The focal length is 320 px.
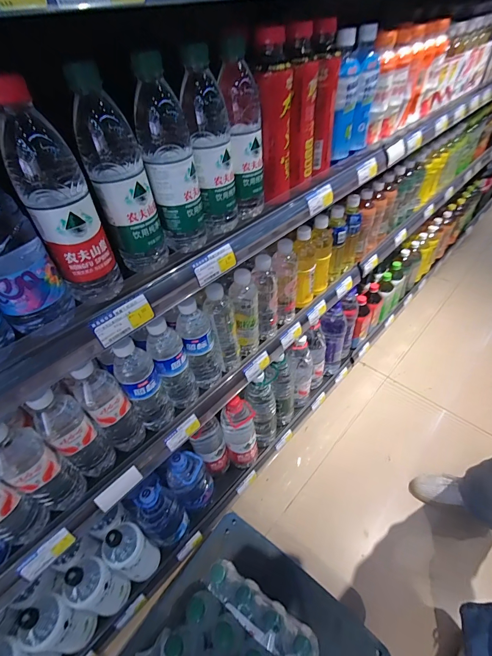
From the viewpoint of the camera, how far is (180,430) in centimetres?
64.9

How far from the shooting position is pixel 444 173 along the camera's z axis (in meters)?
1.192

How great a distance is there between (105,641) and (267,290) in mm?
878

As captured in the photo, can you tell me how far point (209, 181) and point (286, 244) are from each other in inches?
10.50

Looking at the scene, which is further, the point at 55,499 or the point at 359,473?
the point at 359,473

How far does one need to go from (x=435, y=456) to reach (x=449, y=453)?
0.048 m

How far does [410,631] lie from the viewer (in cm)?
80.4

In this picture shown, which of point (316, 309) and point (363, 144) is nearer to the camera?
point (363, 144)

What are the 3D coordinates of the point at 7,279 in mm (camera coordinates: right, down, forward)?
(-229, -47, 309)

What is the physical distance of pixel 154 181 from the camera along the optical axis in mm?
401

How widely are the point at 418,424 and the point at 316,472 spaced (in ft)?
1.447

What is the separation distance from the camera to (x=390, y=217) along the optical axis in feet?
3.287

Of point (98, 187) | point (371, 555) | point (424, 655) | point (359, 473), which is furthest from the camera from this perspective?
point (359, 473)

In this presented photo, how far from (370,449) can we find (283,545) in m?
0.478

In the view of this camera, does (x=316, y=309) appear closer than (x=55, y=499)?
No

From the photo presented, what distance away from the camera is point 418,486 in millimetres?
1011

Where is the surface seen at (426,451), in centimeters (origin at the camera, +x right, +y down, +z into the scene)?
(65.9, 45.0, 117.4)

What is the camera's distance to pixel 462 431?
1182mm

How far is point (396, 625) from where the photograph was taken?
0.814 metres

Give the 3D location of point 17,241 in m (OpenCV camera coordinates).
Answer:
(-0.224, -0.085, 0.315)

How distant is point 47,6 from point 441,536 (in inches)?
51.20

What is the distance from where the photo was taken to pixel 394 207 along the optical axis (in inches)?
38.90

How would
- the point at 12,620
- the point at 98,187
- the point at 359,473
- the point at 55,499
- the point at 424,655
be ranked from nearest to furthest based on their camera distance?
the point at 98,187
the point at 55,499
the point at 12,620
the point at 424,655
the point at 359,473
